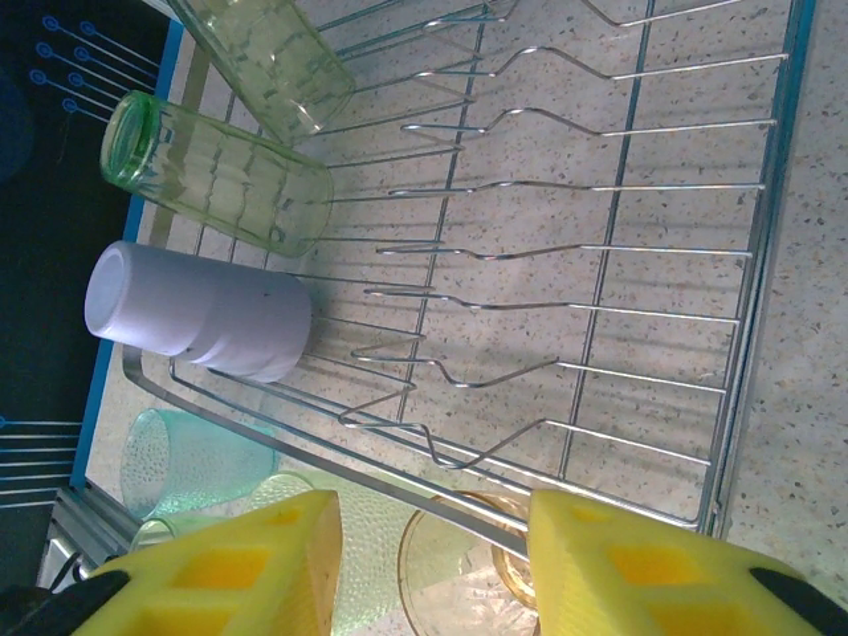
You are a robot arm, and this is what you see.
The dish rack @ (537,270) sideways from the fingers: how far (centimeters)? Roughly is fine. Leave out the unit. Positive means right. 6
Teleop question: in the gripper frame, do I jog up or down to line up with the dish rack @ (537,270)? down
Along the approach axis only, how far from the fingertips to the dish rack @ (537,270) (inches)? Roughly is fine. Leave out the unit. 9
